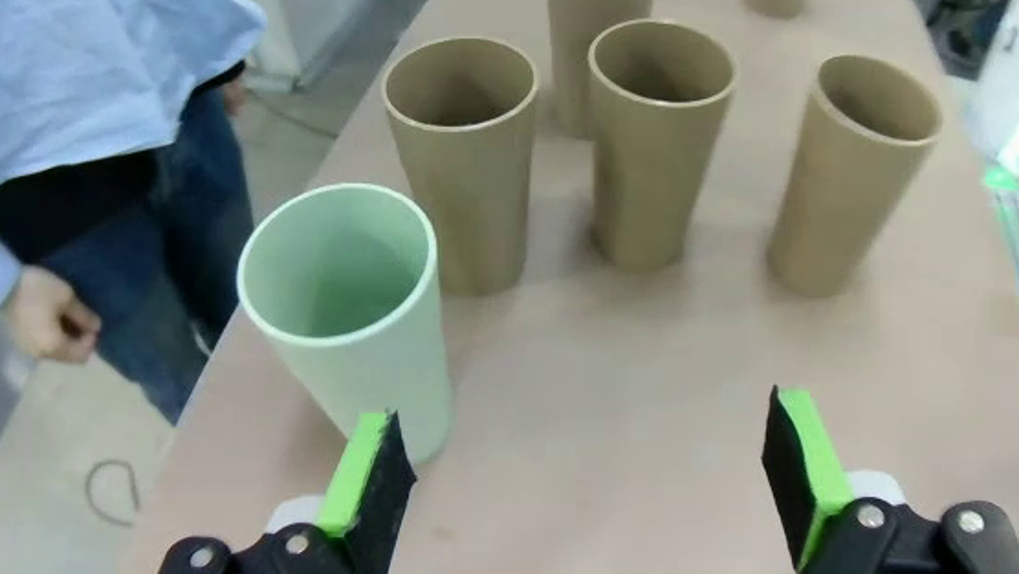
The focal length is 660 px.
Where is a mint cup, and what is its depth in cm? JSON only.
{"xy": [339, 270], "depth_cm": 32.3}
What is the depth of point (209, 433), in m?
0.376
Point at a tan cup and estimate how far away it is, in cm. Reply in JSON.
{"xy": [869, 147], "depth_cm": 33.0}
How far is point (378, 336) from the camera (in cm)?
25.2
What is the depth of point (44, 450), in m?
1.263
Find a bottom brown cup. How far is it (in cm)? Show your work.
Pixel: (660, 77)
Endpoints: (596, 144), (713, 144)
Size in the image = 713 - 596 = 117 px
Actual size ≈ 6.9 cm
Depth = focal length * actual size / size in the image = 660 * 6.9 / 117 = 38.9 cm
